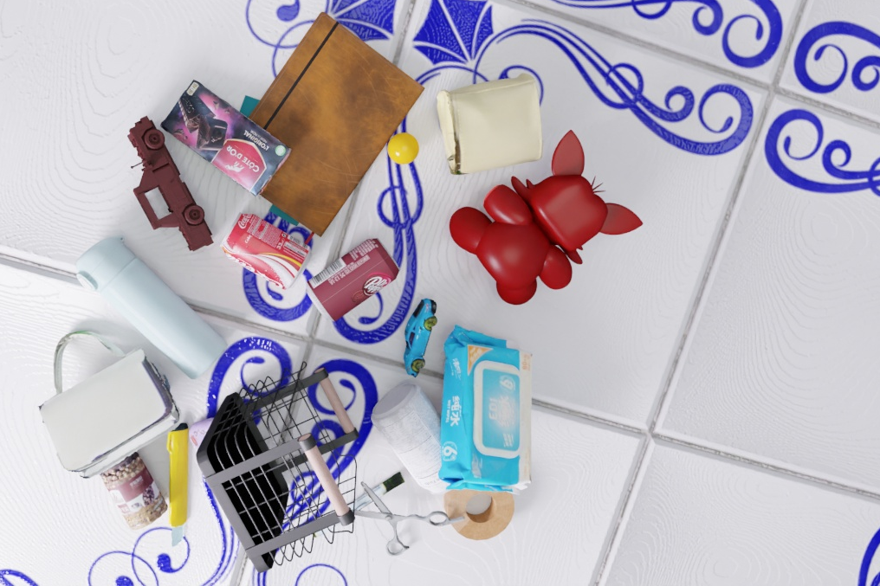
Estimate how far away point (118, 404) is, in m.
0.97
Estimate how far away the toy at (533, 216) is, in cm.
100.6
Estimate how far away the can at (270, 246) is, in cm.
100.3
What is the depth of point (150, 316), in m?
0.97
